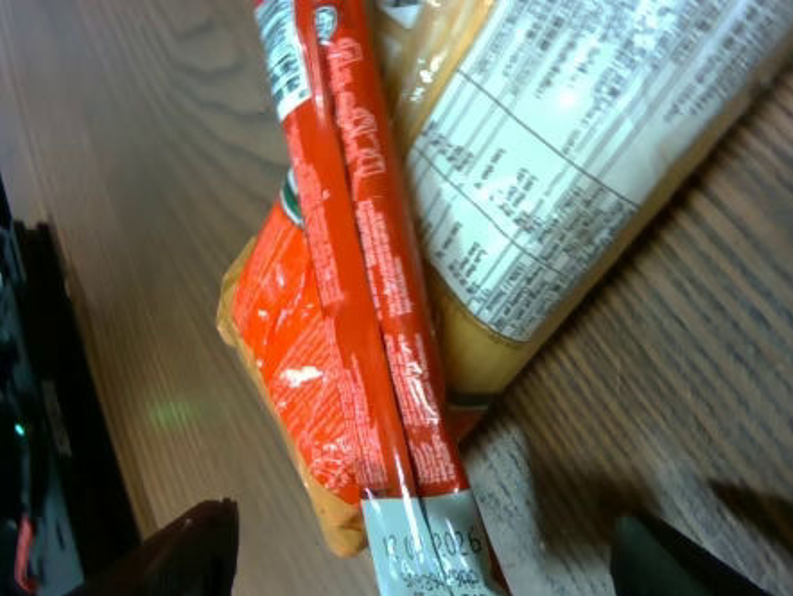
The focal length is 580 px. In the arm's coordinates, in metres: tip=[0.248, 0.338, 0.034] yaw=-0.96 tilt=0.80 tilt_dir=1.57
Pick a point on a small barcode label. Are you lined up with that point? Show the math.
Small barcode label: at (293, 79)
Going straight down, the gripper lands at: (455, 521)
Gap right in the picture ~ -0.040 m
Gap up in the picture ~ 0.086 m
Picture right, in the arm's axes = (cos(yaw), sin(yaw)) = (cos(-0.96), sin(-0.96)) = (0.574, -0.819)
Picture up, in the arm's axes = (-sin(yaw), cos(yaw)) = (0.819, 0.574)
Move = gap right * picture right + gap up * picture up = -0.040 * (0.574, -0.819) + 0.086 * (0.819, 0.574) = (0.047, 0.082) m
New position = tip + move = (0.248, 0.338) + (0.047, 0.082) = (0.295, 0.420) m
Length of the move = sqrt(0.047**2 + 0.082**2) = 0.095 m
Lined up (within 0.02 m)? 0.095 >= 0.02, so no
